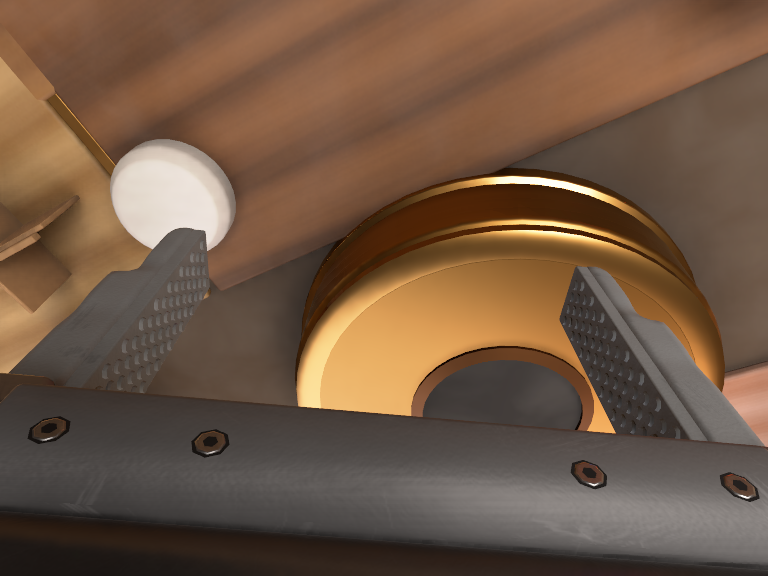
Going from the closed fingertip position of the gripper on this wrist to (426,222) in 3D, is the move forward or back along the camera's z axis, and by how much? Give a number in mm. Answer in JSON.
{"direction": "forward", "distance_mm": 113}

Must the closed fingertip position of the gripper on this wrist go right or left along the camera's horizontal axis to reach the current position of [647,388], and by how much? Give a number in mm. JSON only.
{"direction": "right", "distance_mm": 55}

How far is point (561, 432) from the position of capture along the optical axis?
7.8 cm

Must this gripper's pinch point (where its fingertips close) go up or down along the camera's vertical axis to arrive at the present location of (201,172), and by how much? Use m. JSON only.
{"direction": "up", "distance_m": 0.060}

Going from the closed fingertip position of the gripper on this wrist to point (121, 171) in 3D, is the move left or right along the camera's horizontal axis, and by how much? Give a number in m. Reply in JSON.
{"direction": "left", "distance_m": 0.145}

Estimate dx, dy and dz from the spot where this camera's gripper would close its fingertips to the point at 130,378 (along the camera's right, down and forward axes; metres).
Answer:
(-0.056, 0.023, -0.051)

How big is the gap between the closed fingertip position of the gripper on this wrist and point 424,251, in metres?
0.104

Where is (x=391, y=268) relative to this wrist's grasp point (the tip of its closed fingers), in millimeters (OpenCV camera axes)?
(2, -6, 108)

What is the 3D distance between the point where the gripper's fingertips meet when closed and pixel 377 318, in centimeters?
12.8

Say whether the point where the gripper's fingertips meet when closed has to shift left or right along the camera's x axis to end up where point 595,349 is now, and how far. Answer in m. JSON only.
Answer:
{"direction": "right", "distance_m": 0.055}

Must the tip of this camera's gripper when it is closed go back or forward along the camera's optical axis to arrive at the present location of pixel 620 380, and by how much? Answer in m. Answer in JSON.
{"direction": "back", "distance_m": 0.037}

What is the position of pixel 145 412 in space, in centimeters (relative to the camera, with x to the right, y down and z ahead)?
(-3.3, 1.7, 7.3)

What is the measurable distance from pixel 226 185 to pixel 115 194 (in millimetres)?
61

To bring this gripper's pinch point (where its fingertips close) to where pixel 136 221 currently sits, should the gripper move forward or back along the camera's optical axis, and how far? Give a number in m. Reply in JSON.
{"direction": "forward", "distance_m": 0.141}

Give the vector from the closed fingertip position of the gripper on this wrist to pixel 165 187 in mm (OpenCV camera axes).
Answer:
(-122, -52, 127)

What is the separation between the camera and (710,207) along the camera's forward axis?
30.6 centimetres

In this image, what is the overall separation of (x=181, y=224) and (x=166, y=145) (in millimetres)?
44

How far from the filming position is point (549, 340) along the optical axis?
291mm

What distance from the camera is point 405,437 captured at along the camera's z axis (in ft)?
0.241

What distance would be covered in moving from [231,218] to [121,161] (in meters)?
0.065
